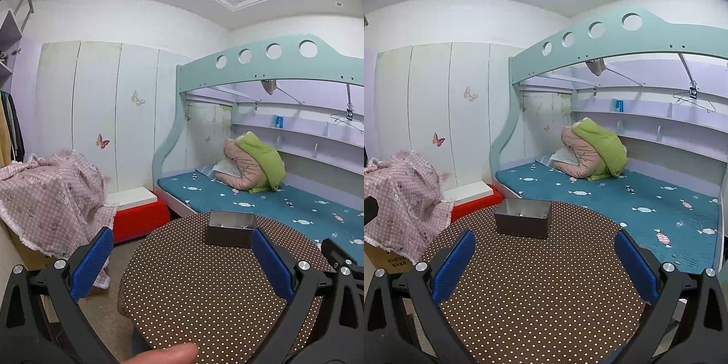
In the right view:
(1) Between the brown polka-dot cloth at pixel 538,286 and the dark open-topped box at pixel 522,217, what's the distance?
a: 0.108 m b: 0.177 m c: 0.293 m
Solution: b
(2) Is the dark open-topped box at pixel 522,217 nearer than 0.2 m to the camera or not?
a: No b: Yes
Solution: a
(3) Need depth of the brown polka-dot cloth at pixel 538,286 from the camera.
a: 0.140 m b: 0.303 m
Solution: b
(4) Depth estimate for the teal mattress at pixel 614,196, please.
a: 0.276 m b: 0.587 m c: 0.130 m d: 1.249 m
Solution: d
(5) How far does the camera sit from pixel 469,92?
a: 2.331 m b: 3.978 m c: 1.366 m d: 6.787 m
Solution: c
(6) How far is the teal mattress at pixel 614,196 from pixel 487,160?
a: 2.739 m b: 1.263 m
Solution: b
